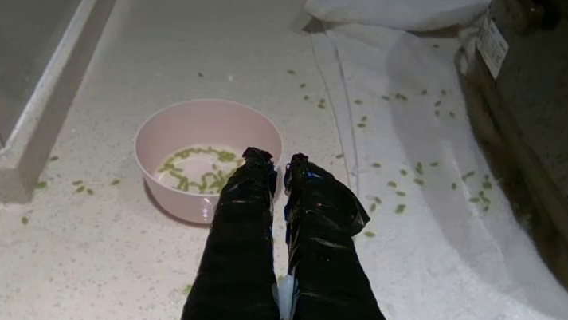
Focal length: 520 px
Does the gap between the lens and the spot at pixel (x=448, y=33) exceed 90 cm? Answer yes or no. no
How far does the spot at pixel (x=113, y=144) lie from the point of view of this shot (cm)? roughly 46.5 cm
What's the z-distance of the spot at pixel (x=408, y=244) from the camera (cm)? roughly 41.6 cm
which one is more distant the spot at pixel (x=103, y=138) or the spot at pixel (x=131, y=37) the spot at pixel (x=131, y=37)
Work out how far the spot at pixel (x=260, y=83) is from the camera's viewpoint. Use cm. roughly 56.6 cm
So how far away from us is the spot at pixel (x=531, y=139) in this picture (cm)? roughly 40.7 cm
Determine the distance from the spot at pixel (x=531, y=139) to the spot at pixel (x=260, y=83). Use cm. roughly 26.9 cm
